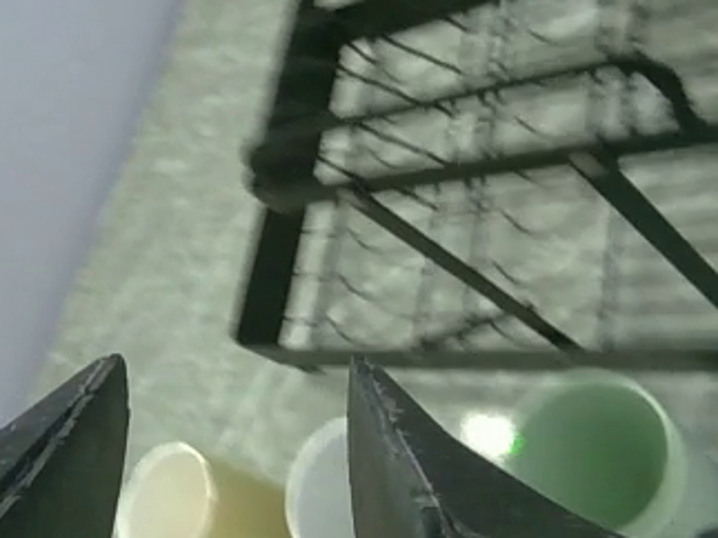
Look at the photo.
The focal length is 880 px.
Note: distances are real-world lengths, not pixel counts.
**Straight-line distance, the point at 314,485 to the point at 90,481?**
Around 0.385 meters, point to point.

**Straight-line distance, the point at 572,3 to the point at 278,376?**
Around 0.344 meters, point to point.

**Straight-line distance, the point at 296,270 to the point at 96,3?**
Around 0.471 meters, point to point.

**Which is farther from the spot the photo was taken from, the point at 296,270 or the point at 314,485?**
The point at 296,270, by depth.

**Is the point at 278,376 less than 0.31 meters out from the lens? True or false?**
false

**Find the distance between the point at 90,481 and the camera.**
The camera is 0.115 meters from the point at 90,481.

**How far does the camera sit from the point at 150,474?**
Roughly 0.552 meters from the viewpoint.

